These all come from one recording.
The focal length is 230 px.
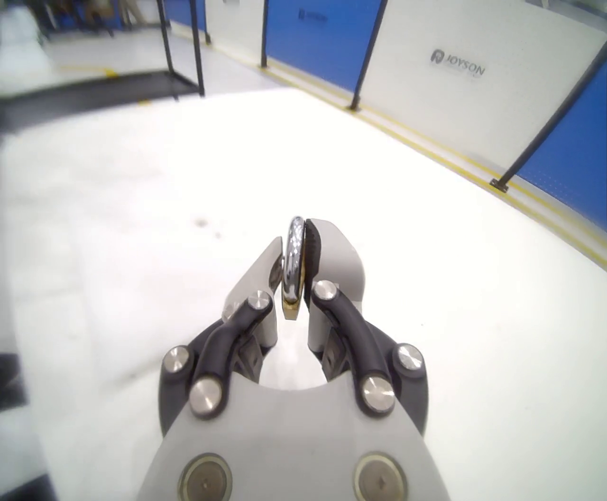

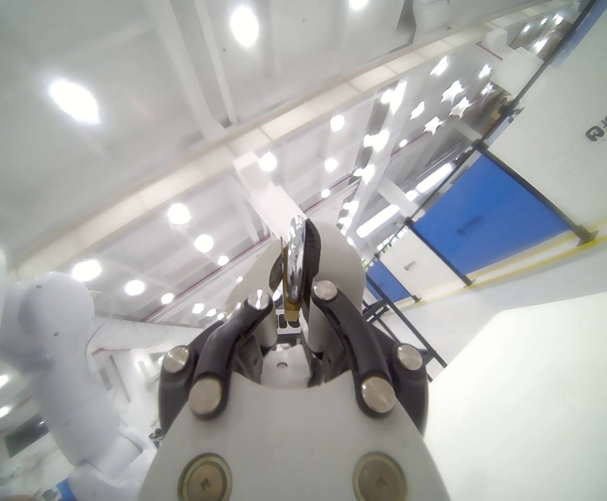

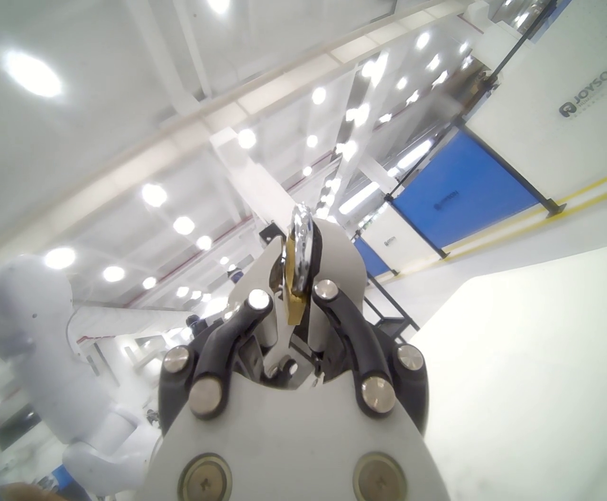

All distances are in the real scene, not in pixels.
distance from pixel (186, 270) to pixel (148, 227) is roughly 176 centimetres
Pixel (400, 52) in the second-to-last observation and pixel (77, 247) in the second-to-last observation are 559 centimetres apart.
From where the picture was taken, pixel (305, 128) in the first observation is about 44 centimetres away.
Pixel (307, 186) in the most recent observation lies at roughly 551 centimetres from the camera.
